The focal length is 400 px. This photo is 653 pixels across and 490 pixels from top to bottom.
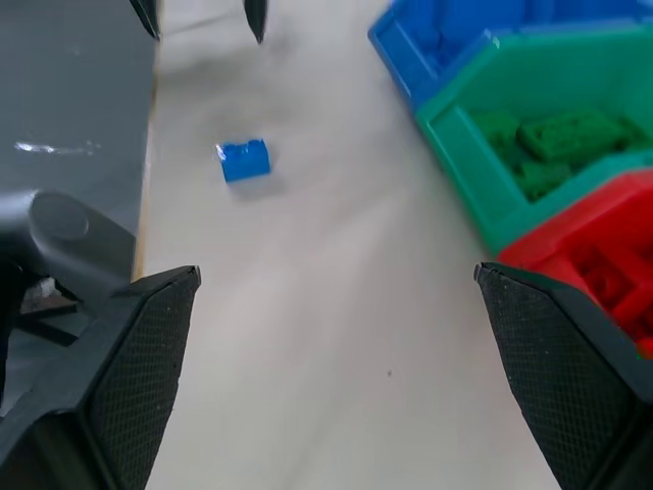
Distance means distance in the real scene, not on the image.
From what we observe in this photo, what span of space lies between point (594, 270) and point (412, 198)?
0.116 m

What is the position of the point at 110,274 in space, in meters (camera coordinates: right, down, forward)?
(-0.233, 0.032, 0.443)

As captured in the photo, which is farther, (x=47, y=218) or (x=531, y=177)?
(x=47, y=218)

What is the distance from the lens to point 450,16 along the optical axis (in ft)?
1.103

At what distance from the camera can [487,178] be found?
8.86 inches

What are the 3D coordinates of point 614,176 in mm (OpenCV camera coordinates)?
(131, -31, 178)

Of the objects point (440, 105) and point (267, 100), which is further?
point (267, 100)

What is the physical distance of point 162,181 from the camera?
0.889ft

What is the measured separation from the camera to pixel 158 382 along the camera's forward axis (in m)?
0.076

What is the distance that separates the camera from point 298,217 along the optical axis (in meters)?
0.263

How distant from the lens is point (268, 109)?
0.329 m

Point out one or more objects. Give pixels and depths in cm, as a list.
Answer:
- blue block [245,161]: 26.4 cm

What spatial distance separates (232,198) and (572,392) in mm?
233

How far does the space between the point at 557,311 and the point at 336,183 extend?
0.730 ft

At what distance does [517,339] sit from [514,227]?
139 millimetres

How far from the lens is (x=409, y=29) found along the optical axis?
0.337 meters

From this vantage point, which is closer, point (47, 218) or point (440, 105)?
point (440, 105)

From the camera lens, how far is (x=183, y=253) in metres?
0.241
